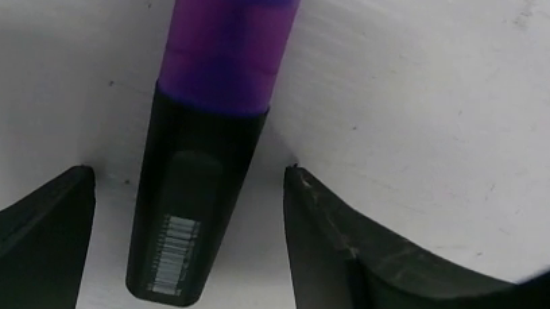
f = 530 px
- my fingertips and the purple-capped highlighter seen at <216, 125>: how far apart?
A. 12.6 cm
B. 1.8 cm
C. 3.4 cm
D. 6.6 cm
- C
